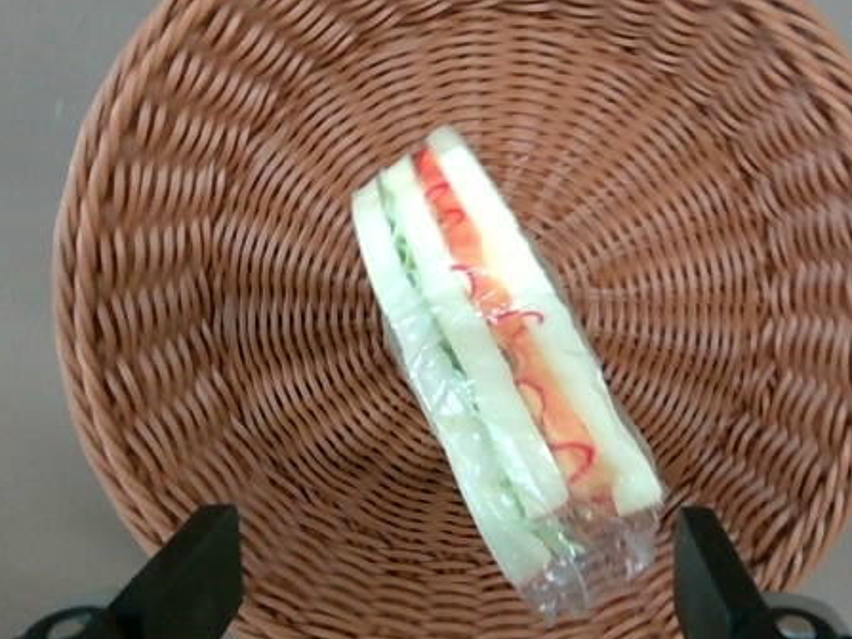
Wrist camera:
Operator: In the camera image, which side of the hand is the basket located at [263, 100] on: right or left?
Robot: Left.
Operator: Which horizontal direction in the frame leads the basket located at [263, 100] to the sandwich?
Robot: Right.
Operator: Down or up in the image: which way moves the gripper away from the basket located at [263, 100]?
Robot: Down.
